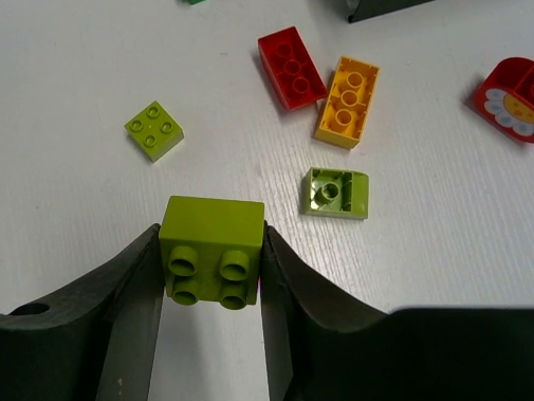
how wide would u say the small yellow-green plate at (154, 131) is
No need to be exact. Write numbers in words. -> Three centimetres
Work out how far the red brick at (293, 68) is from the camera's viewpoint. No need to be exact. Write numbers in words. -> Thirty-two centimetres
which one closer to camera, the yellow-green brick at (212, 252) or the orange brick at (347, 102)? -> The yellow-green brick
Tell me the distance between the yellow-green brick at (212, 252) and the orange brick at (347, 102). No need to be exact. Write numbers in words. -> Twenty-four centimetres
